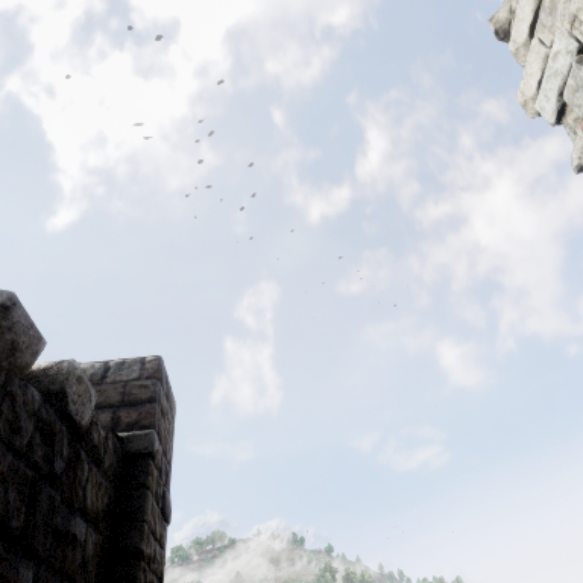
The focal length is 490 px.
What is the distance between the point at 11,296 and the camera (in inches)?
123

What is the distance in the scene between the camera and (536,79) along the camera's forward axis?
4.39 meters

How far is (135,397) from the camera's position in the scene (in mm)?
5991

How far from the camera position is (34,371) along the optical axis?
4061 mm

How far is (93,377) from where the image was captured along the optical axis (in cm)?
617

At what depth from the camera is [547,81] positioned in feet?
13.7

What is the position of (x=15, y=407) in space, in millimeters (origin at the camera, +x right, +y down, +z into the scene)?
(-1729, 737, 3257)

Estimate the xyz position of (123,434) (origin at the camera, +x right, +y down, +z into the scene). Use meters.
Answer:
(-1.83, 1.60, 5.60)

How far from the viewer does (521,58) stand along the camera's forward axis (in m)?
4.60

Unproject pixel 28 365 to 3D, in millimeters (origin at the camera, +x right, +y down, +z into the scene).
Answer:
(-1720, 486, 3383)

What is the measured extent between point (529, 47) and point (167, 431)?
6.09 metres

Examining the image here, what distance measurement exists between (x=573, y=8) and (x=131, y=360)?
19.4 feet

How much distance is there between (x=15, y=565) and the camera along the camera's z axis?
3.15m

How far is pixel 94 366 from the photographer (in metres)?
6.26

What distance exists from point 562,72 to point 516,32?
0.96 m
